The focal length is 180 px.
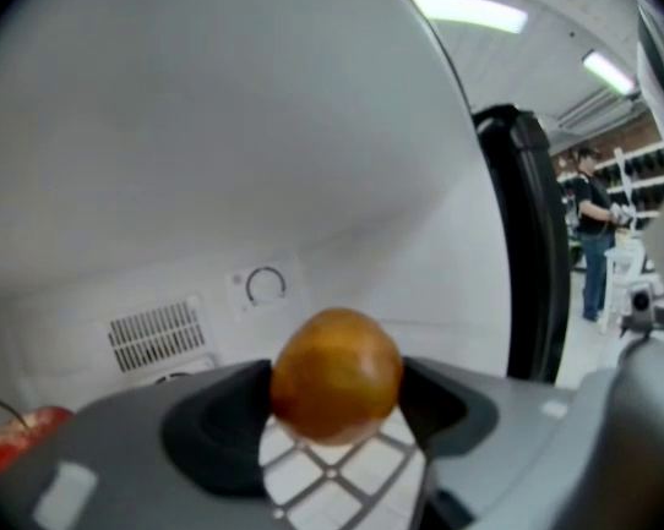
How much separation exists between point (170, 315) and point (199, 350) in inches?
1.67

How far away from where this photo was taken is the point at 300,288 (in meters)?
0.223

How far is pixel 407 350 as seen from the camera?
14.3cm

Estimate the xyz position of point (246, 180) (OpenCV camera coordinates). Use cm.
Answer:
(-3.2, -3.2, 6.3)

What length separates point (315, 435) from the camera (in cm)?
6.1

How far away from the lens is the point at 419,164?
0.077 meters

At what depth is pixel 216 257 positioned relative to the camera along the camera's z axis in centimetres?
16.3

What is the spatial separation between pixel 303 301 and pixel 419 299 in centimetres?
14.0

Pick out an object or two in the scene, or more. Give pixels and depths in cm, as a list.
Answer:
- fridge (186, 141): 3.5 cm

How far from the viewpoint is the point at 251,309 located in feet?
0.609

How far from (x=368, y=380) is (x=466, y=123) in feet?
0.352

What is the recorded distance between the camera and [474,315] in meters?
0.102

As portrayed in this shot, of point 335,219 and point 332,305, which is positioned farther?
point 332,305

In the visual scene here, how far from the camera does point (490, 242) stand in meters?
0.090

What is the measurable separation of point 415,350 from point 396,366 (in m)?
0.082

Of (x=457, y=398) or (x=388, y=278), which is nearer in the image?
(x=457, y=398)

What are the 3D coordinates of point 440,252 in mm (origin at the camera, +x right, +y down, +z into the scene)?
(72, -8, 113)

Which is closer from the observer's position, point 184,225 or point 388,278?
point 184,225
